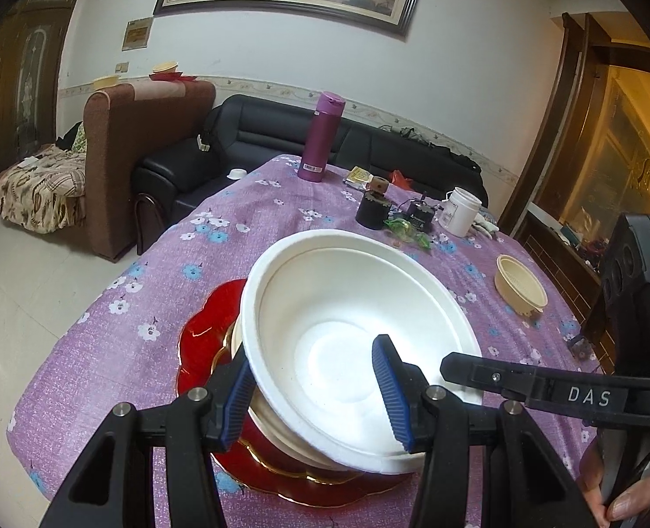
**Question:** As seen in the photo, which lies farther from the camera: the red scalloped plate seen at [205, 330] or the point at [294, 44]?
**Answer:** point at [294, 44]

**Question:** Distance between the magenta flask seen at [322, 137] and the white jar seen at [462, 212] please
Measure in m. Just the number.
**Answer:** 0.383

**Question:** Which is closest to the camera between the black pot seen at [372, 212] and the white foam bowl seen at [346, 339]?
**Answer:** white foam bowl

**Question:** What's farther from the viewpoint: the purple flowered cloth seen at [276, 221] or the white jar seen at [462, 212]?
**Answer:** white jar

